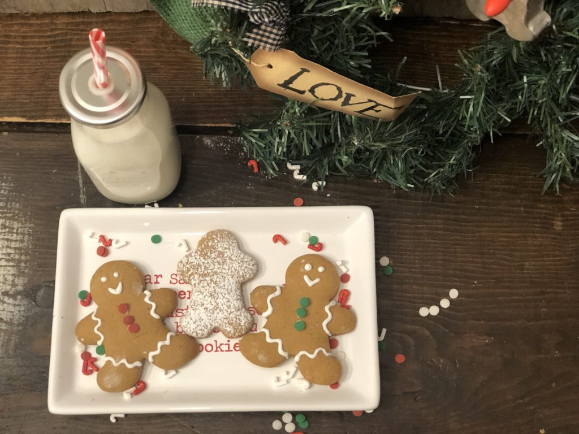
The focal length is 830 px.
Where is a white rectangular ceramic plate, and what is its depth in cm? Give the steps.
Position in the image: (215, 361)
Opposite edges: (55, 311), (375, 304)
Size in pixels = √((375 − 55)² + (311 − 304)²) = 320 px
Physical size ≈ 24.3 cm
Depth = focal length × physical size ÷ size in pixels = 830 × 24.3 ÷ 320 = 63.0 cm
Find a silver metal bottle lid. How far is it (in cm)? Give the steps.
Position in the image: (101, 99)
Opposite edges: (58, 92), (145, 82)
Size in pixels = √((145 − 58)² + (92 − 82)²) = 88 px
Physical size ≈ 5.6 cm
Depth = focal length × physical size ÷ size in pixels = 830 × 5.6 ÷ 88 = 52.8 cm
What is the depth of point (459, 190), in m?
0.674
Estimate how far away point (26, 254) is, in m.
0.652
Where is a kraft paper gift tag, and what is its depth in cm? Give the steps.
Position in the image: (322, 87)
Opposite edges: (247, 63), (402, 111)
Size in pixels = √((402 − 247)² + (111 − 63)²) = 162 px
Physical size ≈ 10.4 cm
Depth = focal length × physical size ÷ size in pixels = 830 × 10.4 ÷ 162 = 53.3 cm
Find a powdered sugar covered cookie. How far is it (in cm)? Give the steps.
Position in the image: (216, 286)
Opposite edges: (206, 337), (219, 229)
Size in pixels = √((219 − 206)² + (337 − 229)²) = 109 px
Physical size ≈ 8.2 cm
Depth = focal length × physical size ÷ size in pixels = 830 × 8.2 ÷ 109 = 62.4 cm
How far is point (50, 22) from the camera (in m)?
0.682
